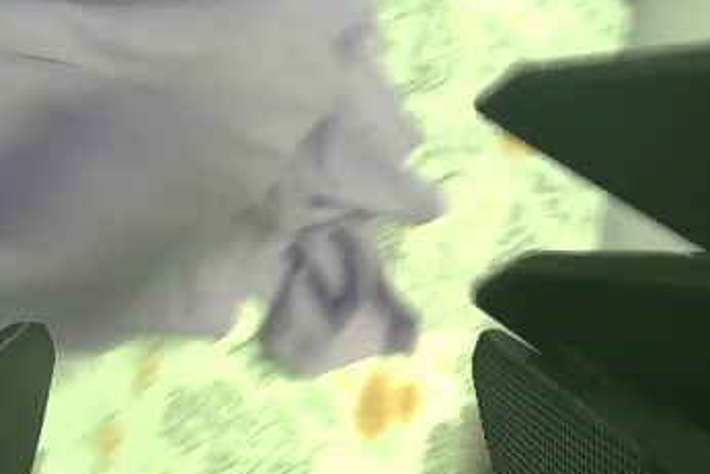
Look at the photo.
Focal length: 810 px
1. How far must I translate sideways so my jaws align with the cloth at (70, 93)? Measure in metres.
Left: 0.068 metres.
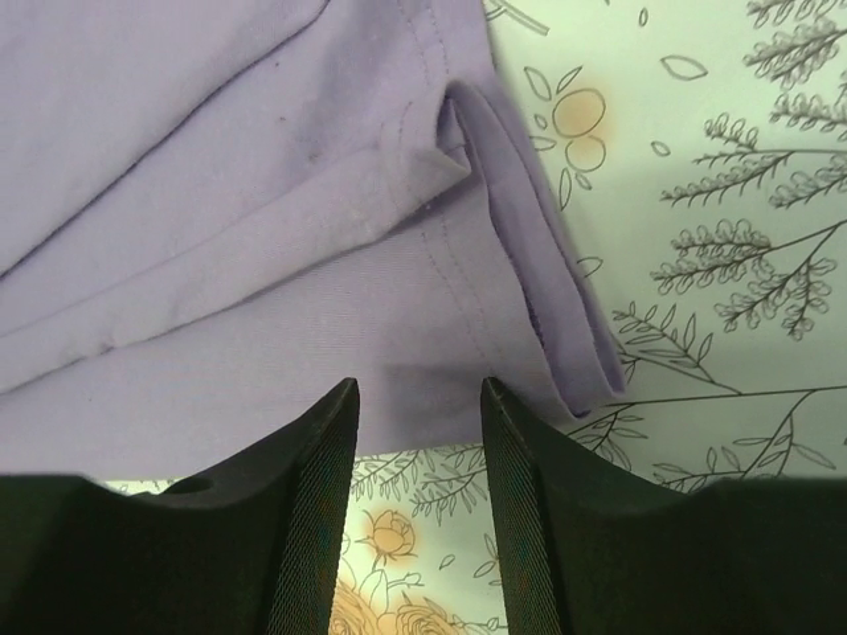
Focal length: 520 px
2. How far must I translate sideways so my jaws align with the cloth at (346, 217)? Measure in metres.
Left: 0.021 metres.
